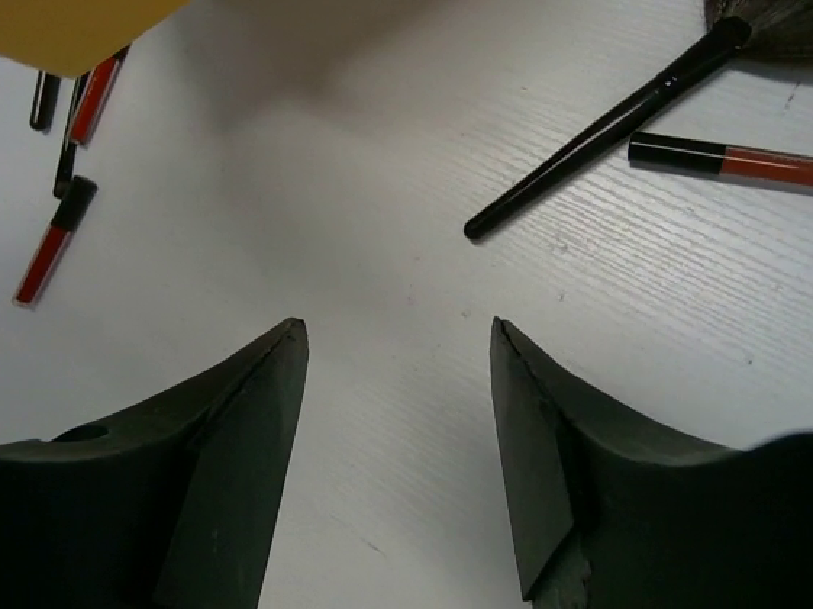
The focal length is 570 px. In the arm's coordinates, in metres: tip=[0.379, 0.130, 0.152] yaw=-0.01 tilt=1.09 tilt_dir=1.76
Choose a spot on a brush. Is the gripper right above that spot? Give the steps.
Brush: pixel (780, 6)
Where the gripper would land: (509, 346)
Error right in the image ~ 0.122 m
Error up in the image ~ 0.138 m
Image right, in the arm's axes = (cos(yaw), sin(yaw)) = (cos(-0.01), sin(-0.01)) = (1.000, -0.010)
Image up, in the arm's axes = (-sin(yaw), cos(yaw)) = (0.010, 1.000)
Move = error right * image right + error up * image up = 0.122 * (1.000, -0.010) + 0.138 * (0.010, 1.000) = (0.123, 0.137) m
New position = tip + move = (0.379, 0.130) + (0.123, 0.137) = (0.502, 0.267) m
Distance to move = sqrt(0.123**2 + 0.137**2) = 0.184 m
Lined up (within 0.02 m)? 0.184 >= 0.02, so no
